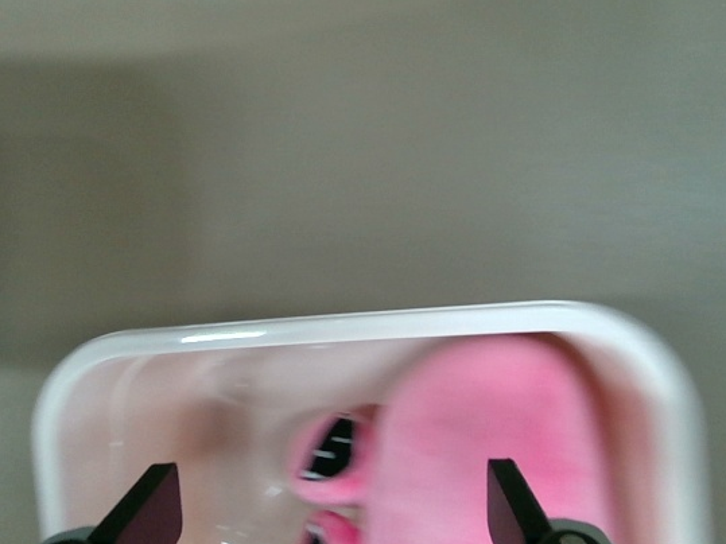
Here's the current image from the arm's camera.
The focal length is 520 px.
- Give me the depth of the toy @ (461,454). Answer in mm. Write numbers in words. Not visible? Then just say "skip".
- two hundred seventy-five millimetres
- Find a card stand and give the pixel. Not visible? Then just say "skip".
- skip
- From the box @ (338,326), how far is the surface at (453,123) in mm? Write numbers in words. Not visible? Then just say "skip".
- one hundred ninety-four millimetres
